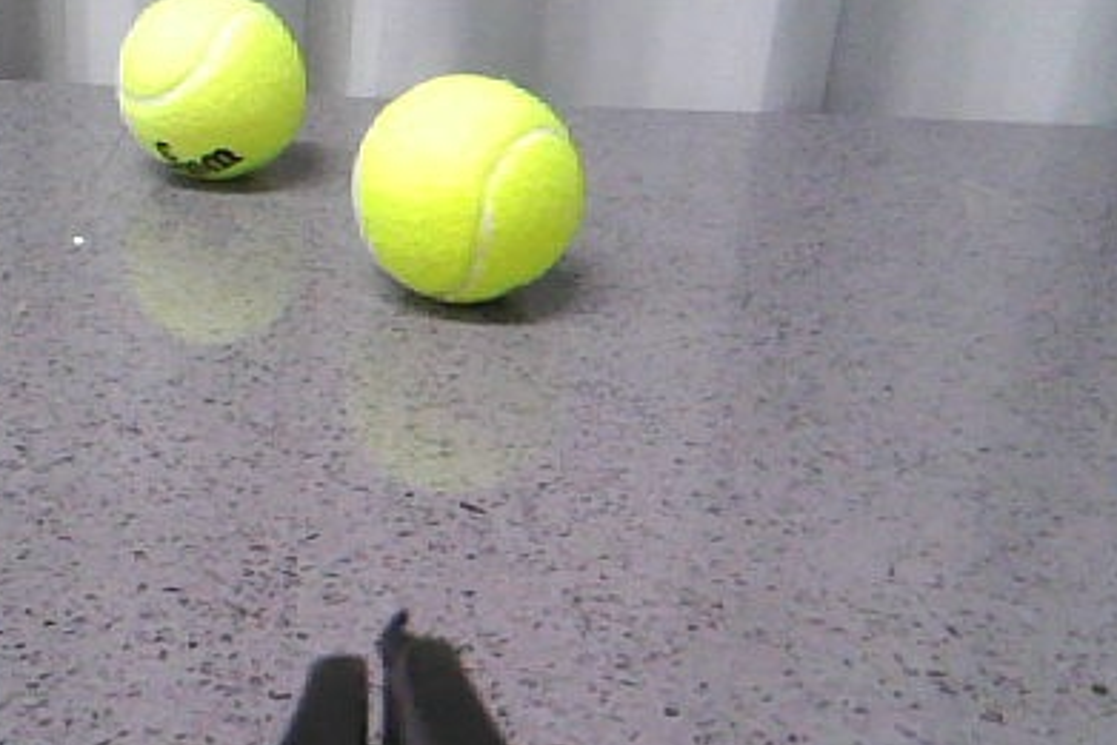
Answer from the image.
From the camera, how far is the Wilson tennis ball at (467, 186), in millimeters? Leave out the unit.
387
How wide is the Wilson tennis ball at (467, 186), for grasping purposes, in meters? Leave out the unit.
0.066
